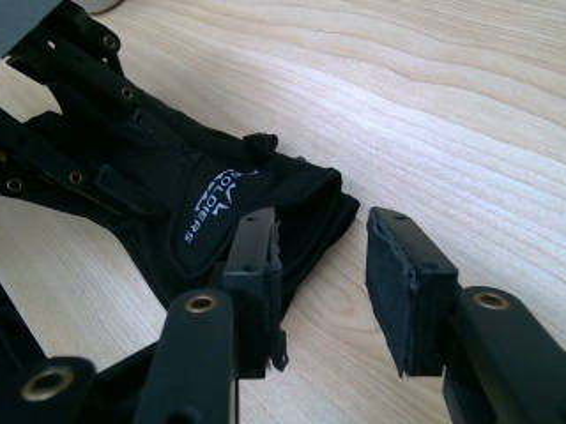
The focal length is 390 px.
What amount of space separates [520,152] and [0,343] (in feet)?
1.079

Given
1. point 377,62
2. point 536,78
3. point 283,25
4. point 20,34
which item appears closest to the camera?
point 20,34

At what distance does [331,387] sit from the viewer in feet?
0.490

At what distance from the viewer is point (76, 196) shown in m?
0.173

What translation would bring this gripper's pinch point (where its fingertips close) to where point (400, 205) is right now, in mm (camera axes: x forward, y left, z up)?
(59, -42, 11)

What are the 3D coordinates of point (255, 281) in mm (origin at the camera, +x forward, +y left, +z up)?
(74, 5, -13)

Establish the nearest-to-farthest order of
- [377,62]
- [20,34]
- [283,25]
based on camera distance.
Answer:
[20,34]
[377,62]
[283,25]

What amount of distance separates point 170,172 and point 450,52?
6.01 inches

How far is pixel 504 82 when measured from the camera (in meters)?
0.179

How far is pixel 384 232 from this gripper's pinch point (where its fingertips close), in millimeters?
25

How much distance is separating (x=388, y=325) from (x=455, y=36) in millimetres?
174

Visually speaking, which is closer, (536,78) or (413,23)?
(536,78)

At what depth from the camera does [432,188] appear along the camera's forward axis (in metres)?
0.170

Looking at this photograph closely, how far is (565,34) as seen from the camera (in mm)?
179

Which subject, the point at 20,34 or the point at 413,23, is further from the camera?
the point at 413,23

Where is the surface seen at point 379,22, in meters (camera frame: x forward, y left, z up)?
(0.215, -0.055, 0.107)

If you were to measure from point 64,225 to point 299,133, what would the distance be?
0.485 ft

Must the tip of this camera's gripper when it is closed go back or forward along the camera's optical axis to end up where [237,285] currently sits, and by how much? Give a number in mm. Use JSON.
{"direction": "back", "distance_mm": 38}

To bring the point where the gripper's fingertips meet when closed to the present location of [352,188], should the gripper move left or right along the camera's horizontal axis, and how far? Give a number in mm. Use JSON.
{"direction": "right", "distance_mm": 22}

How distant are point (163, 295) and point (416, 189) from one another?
123 mm

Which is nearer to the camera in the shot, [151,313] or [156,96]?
[151,313]

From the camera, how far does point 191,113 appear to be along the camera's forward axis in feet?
0.754

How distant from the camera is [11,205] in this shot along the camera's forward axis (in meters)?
0.248

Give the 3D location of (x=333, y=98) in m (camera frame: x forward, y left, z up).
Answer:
(0.204, -0.027, 0.061)

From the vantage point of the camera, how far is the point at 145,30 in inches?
10.90

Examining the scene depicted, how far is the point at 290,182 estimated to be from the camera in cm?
16.7

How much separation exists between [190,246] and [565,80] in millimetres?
184
